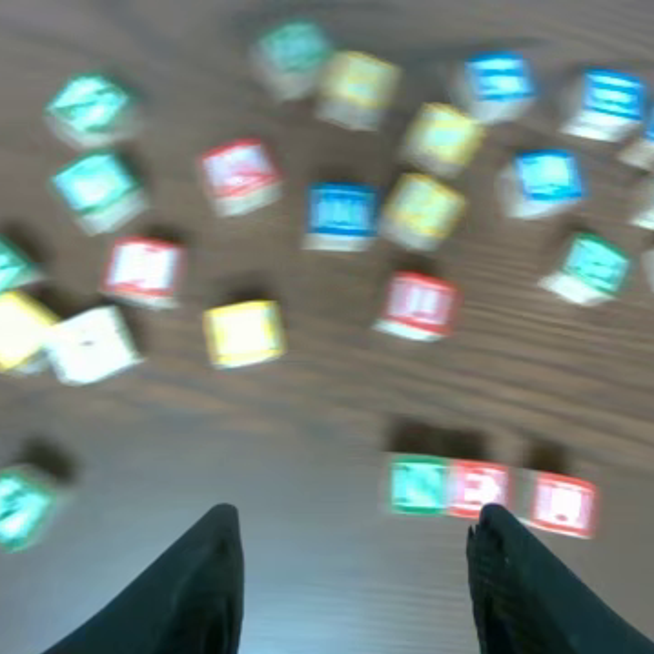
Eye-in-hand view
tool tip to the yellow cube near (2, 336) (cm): 26.7
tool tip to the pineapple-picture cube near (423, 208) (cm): 27.0
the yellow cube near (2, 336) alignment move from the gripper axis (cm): 17.5 left; 6.1 down
